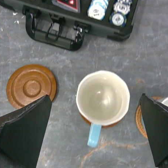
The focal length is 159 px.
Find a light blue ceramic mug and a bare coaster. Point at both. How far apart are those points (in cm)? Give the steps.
Light blue ceramic mug: at (102, 96), depth: about 34.5 cm
Bare coaster: at (31, 86), depth: about 35.3 cm
Offset across the image: about 16.0 cm
Depth offset = 35.3 - 34.5 = 0.8 cm
Distance = sqrt(offset across the image^2 + depth offset^2) = sqrt(16.0^2 + 0.8^2) = 16.0 cm
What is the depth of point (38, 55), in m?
0.376
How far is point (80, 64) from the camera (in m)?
0.376
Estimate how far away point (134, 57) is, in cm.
38.6
